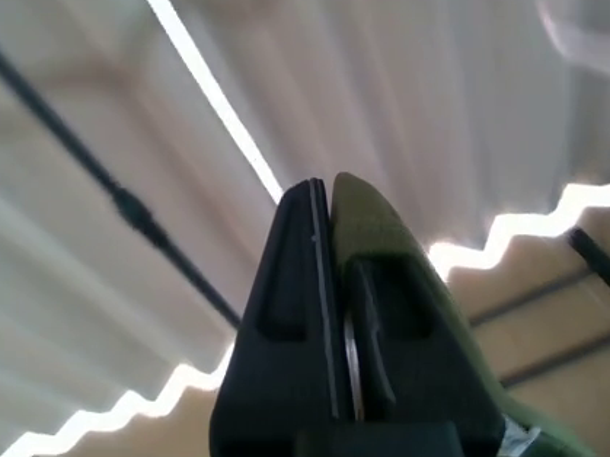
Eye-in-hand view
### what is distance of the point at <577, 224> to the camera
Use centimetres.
~121.1 cm

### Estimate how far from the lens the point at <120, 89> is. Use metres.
~0.739 m

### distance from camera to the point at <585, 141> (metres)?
~1.068 m

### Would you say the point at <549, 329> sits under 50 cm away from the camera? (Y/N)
N

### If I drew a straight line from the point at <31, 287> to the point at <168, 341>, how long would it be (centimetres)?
~37.2 cm

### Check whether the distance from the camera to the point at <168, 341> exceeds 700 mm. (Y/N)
Y

